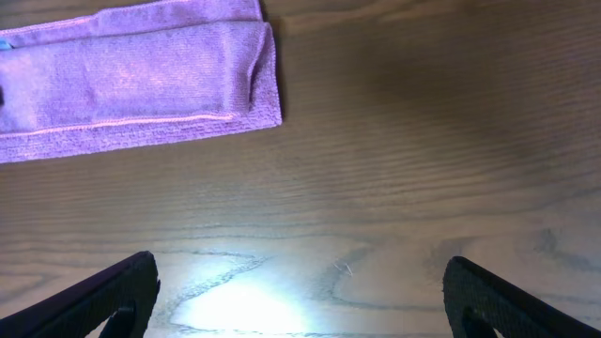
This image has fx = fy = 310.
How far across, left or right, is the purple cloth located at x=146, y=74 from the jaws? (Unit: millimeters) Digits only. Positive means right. -129
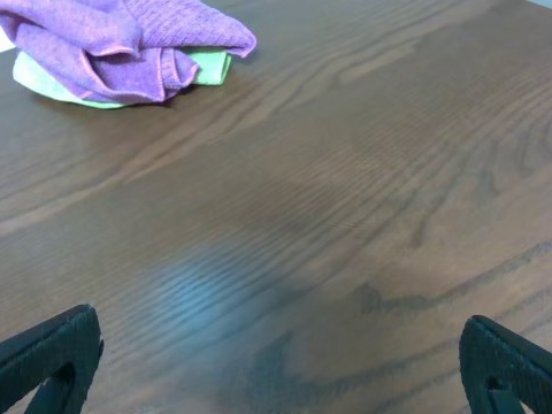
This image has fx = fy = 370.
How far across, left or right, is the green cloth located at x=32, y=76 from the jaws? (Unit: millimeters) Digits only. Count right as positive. -257
